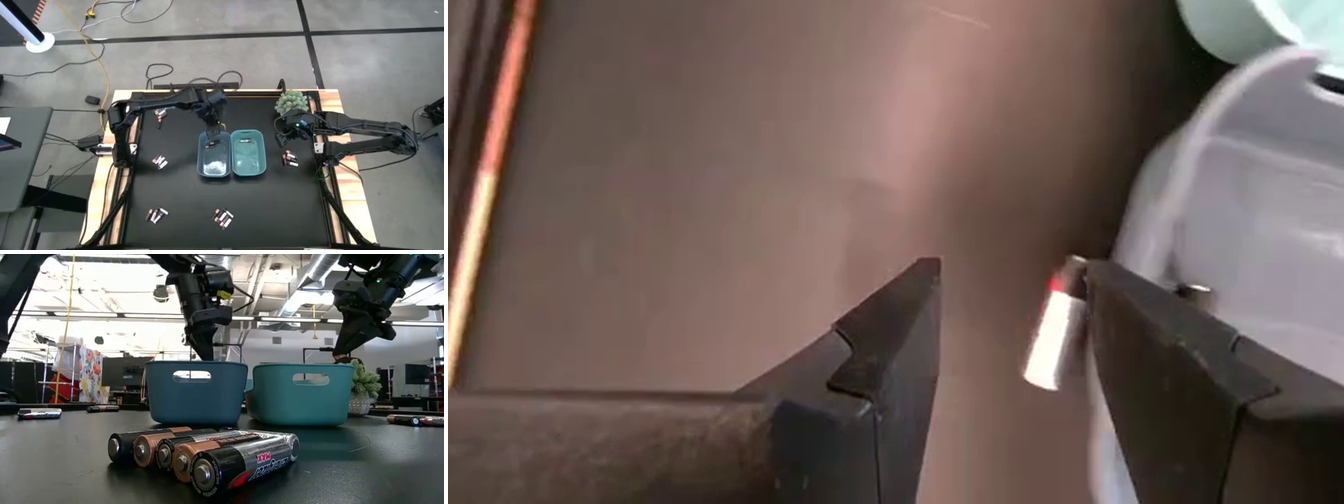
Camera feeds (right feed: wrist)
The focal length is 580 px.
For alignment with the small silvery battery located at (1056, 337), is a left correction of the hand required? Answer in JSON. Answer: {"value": false}
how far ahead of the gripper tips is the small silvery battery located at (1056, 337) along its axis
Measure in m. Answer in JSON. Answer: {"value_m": 0.095}
